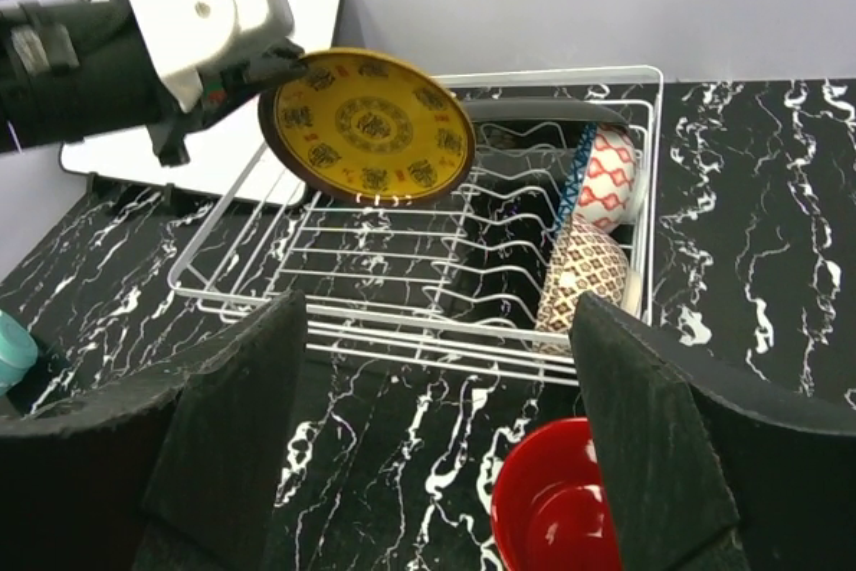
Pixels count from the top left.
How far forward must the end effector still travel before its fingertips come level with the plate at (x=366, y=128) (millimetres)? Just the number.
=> 236
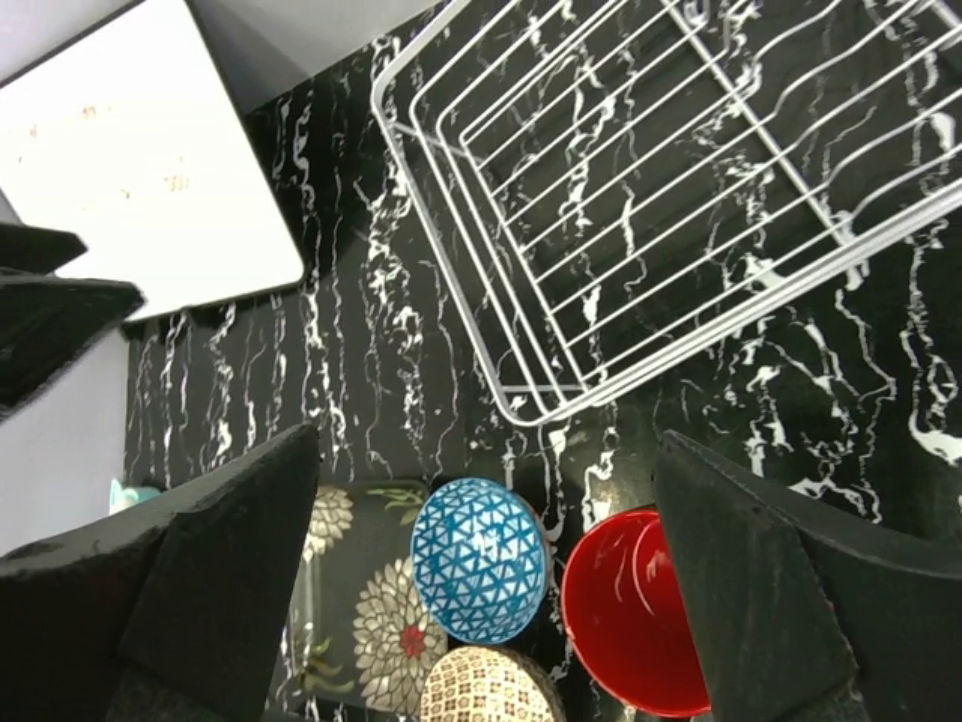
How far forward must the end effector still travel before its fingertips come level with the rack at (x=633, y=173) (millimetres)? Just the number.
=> 327
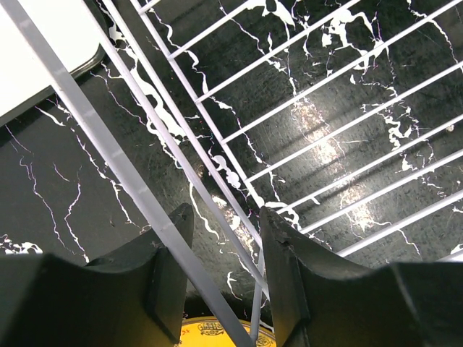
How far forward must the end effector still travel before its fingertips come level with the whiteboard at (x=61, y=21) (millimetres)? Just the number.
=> 91
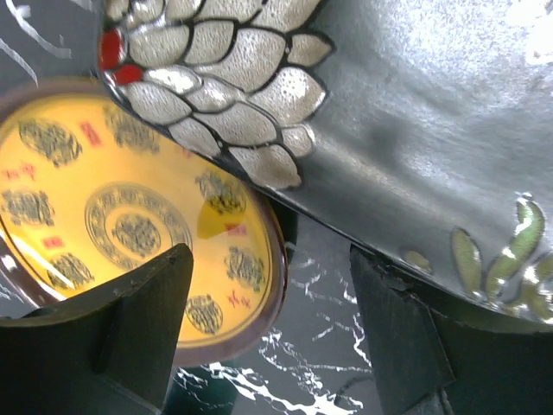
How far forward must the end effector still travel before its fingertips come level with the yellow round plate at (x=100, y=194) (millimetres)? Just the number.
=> 23
